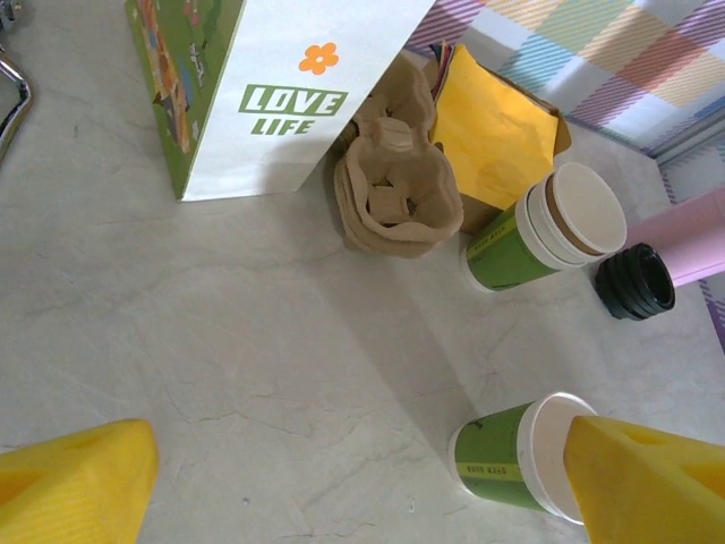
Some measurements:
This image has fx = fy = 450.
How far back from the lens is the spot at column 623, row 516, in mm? ~74 mm.
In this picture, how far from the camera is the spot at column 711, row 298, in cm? ~75.9 cm.
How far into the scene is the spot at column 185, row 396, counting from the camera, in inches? ~12.4 in.
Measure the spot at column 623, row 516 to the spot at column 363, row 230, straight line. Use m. ~0.307 m.
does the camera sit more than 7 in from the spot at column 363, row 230 Yes.
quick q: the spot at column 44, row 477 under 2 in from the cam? No.
